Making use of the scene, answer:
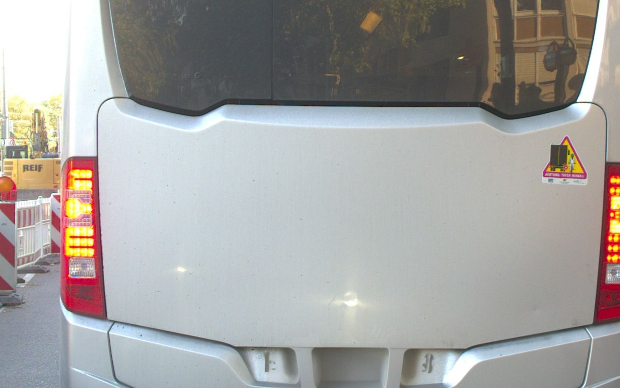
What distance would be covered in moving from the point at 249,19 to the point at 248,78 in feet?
0.80

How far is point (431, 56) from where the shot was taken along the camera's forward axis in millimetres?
6276

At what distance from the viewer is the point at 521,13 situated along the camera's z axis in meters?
6.31

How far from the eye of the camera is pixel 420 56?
6250mm

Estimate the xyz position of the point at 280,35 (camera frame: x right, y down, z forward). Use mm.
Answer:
(-125, -664, 6291)

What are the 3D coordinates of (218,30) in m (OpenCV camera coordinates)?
(-0.39, -0.69, 6.28)

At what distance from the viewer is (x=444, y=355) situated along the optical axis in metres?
6.29

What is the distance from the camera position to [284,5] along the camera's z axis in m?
6.30

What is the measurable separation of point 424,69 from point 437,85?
84 millimetres

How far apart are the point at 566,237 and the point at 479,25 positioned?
3.17 feet

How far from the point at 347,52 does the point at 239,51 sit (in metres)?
0.46

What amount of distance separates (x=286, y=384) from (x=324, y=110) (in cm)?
116

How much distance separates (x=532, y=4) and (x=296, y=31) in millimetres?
1000

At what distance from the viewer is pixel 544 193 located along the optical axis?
6328 mm

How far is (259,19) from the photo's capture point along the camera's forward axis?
6258mm

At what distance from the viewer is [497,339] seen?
631 cm

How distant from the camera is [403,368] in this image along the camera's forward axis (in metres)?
6.28

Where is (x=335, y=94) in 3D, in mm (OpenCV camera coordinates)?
(108, -414, 6239)
